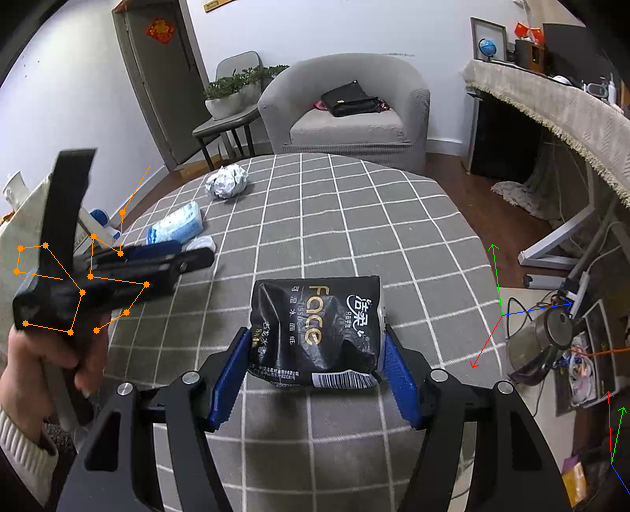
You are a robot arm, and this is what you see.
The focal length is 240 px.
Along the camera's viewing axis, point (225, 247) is 9.0 in out.
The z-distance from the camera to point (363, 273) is 7.0 in.
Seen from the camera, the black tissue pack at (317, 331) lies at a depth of 4.2 in.
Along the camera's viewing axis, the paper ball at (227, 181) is 10.5 in out.
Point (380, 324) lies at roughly 4.1 in from the camera.
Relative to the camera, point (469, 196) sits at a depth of 40.5 in.
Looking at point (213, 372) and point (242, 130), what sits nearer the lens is point (213, 372).
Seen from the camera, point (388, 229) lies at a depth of 8.1 in.
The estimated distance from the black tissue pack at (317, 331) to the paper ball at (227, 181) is 9.1 in.
